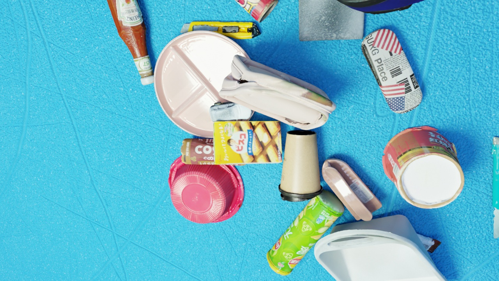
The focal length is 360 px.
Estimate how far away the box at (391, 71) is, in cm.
66.2
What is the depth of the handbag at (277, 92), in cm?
61.2
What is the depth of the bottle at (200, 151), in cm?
78.3
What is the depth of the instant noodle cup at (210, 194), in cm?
83.7
